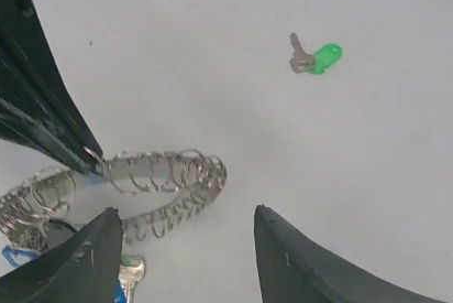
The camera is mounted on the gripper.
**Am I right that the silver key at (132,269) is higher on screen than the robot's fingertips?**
No.

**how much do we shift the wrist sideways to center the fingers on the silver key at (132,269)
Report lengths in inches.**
1.8 in left.

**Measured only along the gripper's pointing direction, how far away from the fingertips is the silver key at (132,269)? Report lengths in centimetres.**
Around 7.7 cm.

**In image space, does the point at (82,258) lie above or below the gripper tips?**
Below.

